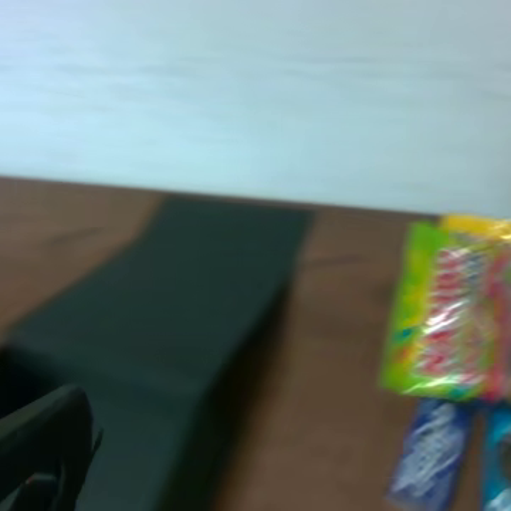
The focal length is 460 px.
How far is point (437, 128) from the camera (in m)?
0.440
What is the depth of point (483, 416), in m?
0.352
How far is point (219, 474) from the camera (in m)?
0.347
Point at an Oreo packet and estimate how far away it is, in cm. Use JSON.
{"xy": [423, 480], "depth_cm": 31.8}
